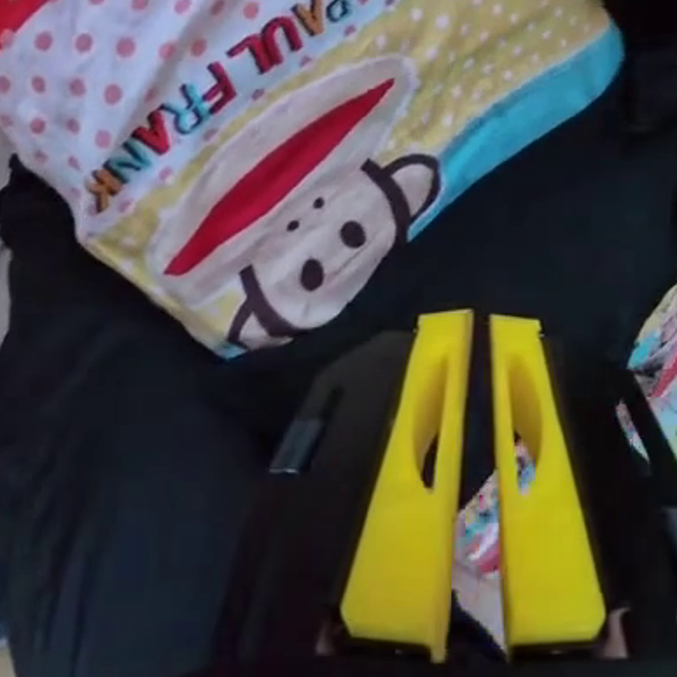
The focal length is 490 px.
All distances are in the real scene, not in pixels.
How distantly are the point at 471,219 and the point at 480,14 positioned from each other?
175mm

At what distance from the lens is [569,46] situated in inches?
13.03

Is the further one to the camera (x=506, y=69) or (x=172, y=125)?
(x=506, y=69)

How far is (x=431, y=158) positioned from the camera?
1.121 feet

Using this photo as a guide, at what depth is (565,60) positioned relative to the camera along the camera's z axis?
340 mm

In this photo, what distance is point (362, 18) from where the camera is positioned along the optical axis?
0.251m

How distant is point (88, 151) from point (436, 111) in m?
0.223

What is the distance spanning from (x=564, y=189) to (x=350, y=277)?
0.238m

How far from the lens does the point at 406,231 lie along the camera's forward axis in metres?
0.372

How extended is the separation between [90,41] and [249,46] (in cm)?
8.0

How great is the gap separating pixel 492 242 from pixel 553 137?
0.115 m

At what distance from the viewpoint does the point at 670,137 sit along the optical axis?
45.9cm

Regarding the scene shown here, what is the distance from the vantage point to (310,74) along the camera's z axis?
258mm

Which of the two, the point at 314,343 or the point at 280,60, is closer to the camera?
the point at 280,60

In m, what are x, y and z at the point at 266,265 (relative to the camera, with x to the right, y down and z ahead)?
(-0.048, -0.047, 0.325)

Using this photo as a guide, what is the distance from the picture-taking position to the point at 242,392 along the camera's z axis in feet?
1.189

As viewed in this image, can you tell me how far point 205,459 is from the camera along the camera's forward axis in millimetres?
322

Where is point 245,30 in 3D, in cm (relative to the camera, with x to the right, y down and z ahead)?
(-5.6, -15.2, 22.5)

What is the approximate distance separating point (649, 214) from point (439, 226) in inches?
11.56

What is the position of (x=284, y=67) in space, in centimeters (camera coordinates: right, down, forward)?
(-3.6, -14.4, 24.8)

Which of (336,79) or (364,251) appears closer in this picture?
(336,79)
